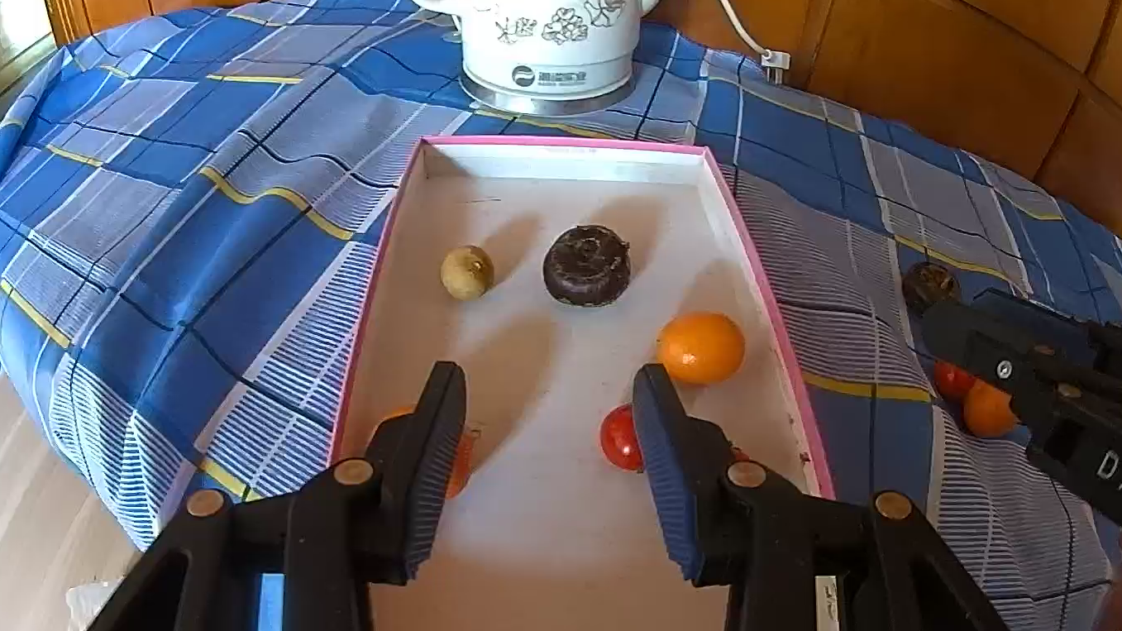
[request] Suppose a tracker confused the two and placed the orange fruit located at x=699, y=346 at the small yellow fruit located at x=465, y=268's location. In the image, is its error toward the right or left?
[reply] left
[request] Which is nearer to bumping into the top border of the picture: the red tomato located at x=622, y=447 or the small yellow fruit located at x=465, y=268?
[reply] the small yellow fruit
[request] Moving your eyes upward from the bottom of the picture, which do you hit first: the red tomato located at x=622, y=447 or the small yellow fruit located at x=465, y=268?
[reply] the red tomato
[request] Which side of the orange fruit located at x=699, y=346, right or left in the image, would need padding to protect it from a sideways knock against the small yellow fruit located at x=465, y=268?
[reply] left
